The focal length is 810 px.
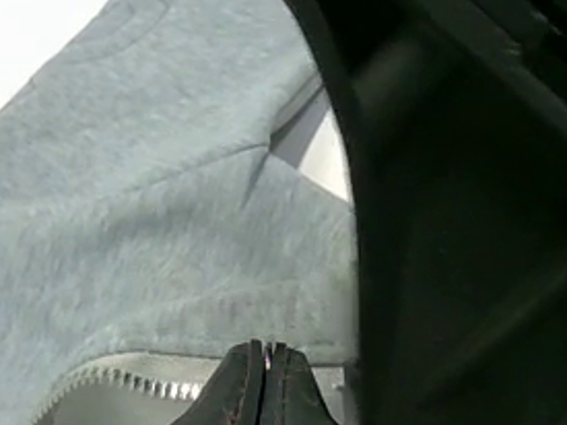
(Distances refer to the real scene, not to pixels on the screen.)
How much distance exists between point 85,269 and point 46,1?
0.925ft

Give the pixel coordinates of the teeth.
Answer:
(137,370)

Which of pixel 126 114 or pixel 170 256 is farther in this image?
pixel 126 114

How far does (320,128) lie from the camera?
47.2 centimetres

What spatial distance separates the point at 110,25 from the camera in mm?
568

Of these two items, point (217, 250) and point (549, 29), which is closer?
point (549, 29)

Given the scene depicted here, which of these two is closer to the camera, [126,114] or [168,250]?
[168,250]

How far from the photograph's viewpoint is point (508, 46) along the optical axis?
0.114 meters

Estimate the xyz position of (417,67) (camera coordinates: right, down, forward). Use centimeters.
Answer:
(2.0, -2.1, 12.0)

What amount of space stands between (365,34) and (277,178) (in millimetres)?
303

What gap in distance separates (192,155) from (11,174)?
14.5cm

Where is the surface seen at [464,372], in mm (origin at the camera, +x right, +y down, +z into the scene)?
(30, 27, 133)

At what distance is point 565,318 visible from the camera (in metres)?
0.127

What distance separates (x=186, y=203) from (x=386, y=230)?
307 millimetres

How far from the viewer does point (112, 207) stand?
435 mm

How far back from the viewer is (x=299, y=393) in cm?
11.7

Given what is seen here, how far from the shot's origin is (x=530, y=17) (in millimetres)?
114

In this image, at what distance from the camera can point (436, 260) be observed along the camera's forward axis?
130mm
